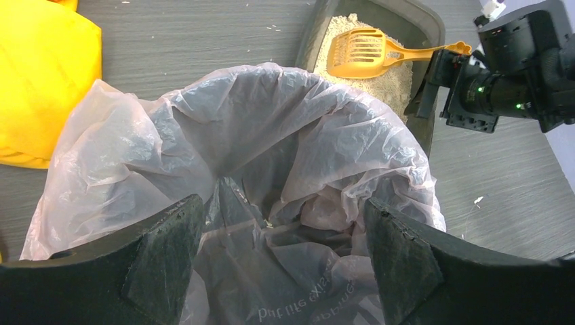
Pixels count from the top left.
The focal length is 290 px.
- How far must I translate sideways so my jaws align with the scoop at column 364, row 53? In metres, please.
= right: 0.138
- The scoop at column 364, row 53 — how far ahead of the fingertips along the approach axis? In metres, please. Number only.
= 0.397
